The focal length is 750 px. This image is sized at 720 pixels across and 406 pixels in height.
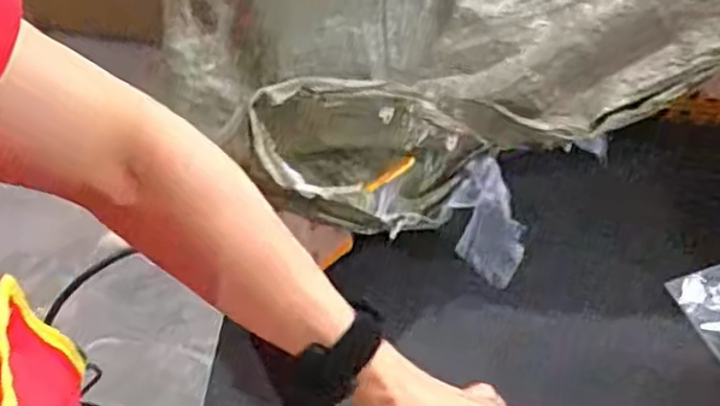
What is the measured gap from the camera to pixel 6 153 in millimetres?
330

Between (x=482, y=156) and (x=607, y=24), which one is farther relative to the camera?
(x=482, y=156)

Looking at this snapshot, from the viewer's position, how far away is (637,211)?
78.5 cm

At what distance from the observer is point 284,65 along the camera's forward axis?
57.4cm

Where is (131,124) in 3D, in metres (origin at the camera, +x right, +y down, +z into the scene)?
(-0.106, -0.036, 0.346)

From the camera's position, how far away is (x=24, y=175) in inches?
13.66

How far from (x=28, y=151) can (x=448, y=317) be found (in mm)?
356

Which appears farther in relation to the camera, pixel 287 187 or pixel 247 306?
pixel 287 187

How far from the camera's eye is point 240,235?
38.1 centimetres

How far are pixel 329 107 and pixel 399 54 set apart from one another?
0.120 metres

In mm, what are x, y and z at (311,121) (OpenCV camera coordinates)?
(-35, -58, 529)

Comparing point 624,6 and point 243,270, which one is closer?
point 243,270

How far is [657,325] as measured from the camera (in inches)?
21.93

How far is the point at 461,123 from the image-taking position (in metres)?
0.537

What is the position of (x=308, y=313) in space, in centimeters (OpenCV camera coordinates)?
(-2.8, 6.0, 40.2)

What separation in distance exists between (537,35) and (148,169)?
0.359 meters

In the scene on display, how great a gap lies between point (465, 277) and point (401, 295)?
2.14 inches

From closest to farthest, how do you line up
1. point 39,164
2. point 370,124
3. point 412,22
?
point 39,164 < point 370,124 < point 412,22

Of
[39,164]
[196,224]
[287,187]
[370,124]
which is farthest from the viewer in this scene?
[370,124]

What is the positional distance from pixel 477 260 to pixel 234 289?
0.868 feet

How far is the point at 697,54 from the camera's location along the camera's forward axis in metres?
0.523

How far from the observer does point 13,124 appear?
0.324m

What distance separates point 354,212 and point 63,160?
0.714 feet
